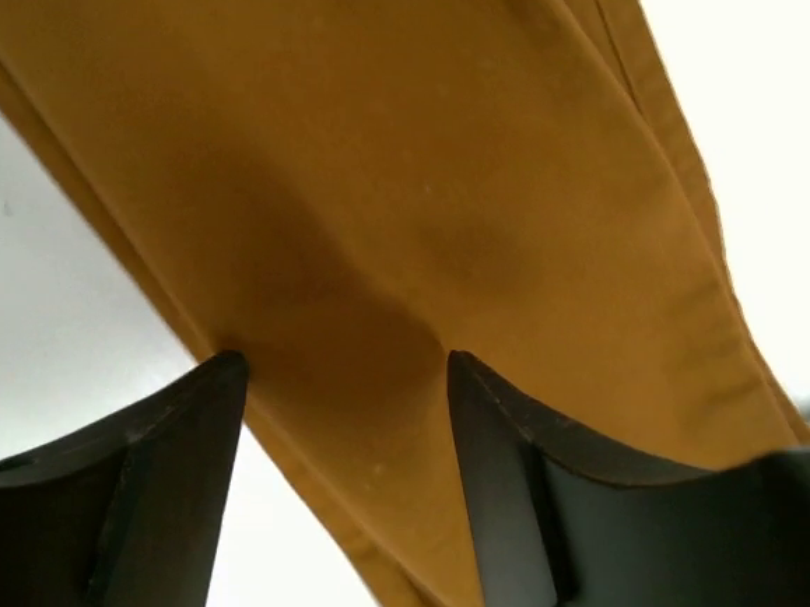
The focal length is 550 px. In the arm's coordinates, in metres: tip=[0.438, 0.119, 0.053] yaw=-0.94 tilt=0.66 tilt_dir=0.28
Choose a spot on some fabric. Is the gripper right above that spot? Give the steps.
Fabric: pixel (357, 168)
Where the gripper would land: (328, 332)
Offset right in the image ≈ 0.011 m
Offset up in the image ≈ 0.050 m
Image right, in the arm's axes = (cos(yaw), sin(yaw)) = (cos(-0.94), sin(-0.94)) = (0.590, -0.808)
Image up, in the arm's axes = (-sin(yaw), cos(yaw)) = (0.808, 0.590)
Move = offset right * image right + offset up * image up = 0.011 * (0.590, -0.808) + 0.050 * (0.808, 0.590) = (0.047, 0.021) m
New position = tip + move = (0.438, 0.119) + (0.047, 0.021) = (0.485, 0.140) m
Distance to move = sqrt(0.047^2 + 0.021^2) = 0.051 m
Lined up (within 0.02 m)? 0.051 >= 0.02, so no
